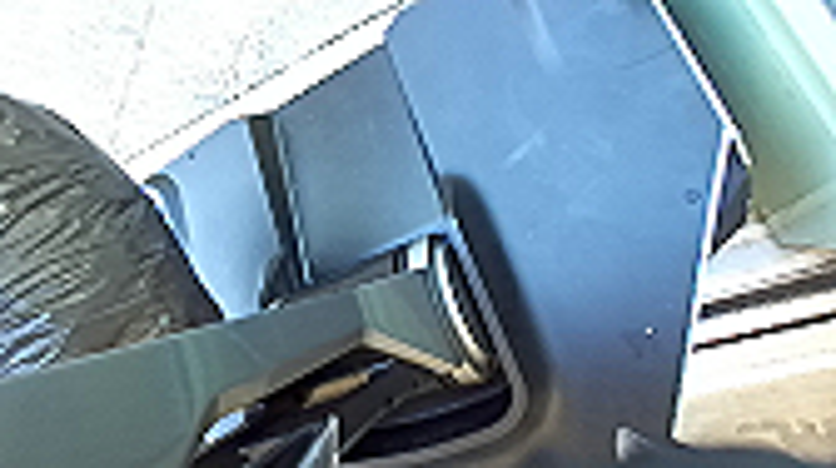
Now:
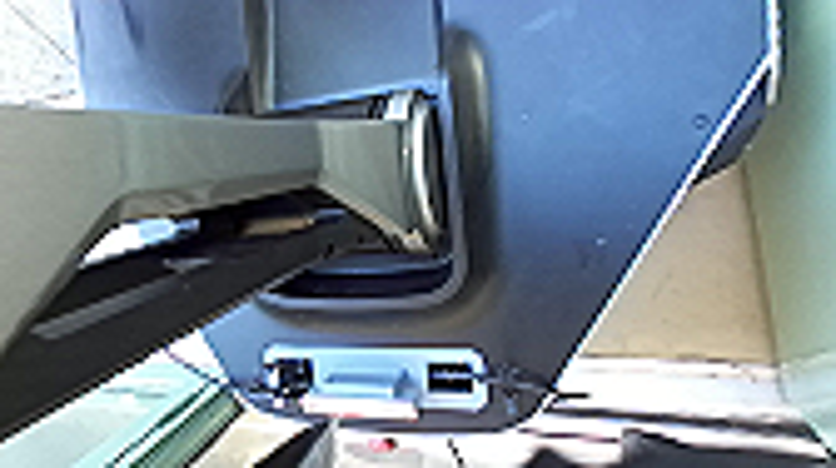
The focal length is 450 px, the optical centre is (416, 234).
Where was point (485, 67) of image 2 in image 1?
[483, 200]
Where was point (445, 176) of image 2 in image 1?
[477, 304]
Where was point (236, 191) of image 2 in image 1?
[296, 369]
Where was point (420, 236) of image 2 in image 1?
[470, 367]
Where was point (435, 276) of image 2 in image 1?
[495, 404]
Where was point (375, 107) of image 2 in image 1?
[397, 259]
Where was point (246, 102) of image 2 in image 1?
[286, 283]
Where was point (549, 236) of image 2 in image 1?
[594, 335]
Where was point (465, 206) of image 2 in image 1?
[504, 327]
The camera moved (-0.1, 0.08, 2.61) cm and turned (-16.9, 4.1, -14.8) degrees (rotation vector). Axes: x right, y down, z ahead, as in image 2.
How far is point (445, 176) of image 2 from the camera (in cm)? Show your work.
Same point in image 1: (477, 304)
Lens distortion: small
Corrected for the turn = (477, 304) rotated by (16.9, -4.1, 14.8) degrees = (442, 181)
Shift in y = 181 - 176 = 5 px, too small to triangulate
Estimated depth: about 34.9 cm
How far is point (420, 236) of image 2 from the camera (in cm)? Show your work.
Same point in image 1: (470, 367)
Lens distortion: small
Corrected for the turn = (470, 367) rotated by (16.9, -4.1, 14.8) degrees = (419, 236)
Shift in x = 419 - 420 = -1 px, too small to triangulate
Estimated depth: about 32.2 cm
